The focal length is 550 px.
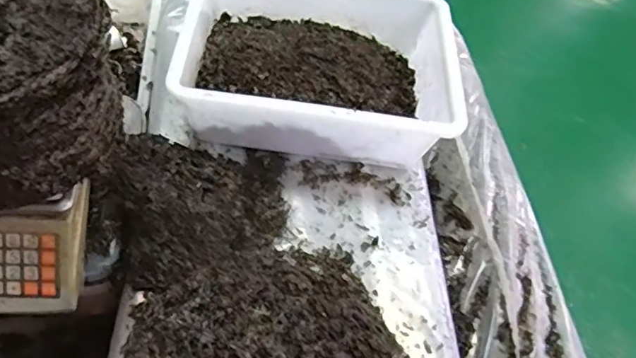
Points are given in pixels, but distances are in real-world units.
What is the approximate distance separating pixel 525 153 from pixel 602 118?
401 millimetres

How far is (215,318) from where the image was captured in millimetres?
437

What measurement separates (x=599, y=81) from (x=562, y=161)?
0.512 meters

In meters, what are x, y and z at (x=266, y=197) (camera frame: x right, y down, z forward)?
(-0.067, 0.023, 0.696)

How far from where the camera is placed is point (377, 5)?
0.811m

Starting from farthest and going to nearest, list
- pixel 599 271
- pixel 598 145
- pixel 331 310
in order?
pixel 598 145
pixel 599 271
pixel 331 310

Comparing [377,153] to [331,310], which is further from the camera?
[377,153]

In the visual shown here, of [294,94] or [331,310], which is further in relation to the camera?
[294,94]

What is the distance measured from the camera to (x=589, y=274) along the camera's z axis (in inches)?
63.88

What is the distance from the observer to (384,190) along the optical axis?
73.8 centimetres

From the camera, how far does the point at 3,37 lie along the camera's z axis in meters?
0.434

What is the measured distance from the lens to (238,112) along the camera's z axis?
67.0 cm

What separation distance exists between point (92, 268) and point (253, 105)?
268 mm

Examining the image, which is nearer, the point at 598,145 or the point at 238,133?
the point at 238,133

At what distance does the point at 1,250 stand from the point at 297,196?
349 millimetres

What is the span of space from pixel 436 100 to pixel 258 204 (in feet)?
0.912

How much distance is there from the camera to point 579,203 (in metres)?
1.907

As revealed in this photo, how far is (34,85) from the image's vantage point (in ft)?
1.361

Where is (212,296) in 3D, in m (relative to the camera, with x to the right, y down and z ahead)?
(-0.088, 0.098, 0.449)

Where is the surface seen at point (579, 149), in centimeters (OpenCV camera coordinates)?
(89.9, -10.0, 203.4)

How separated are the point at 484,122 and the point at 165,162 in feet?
1.670

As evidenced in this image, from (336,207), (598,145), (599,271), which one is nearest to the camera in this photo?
(336,207)

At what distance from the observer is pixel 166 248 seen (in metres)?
0.611
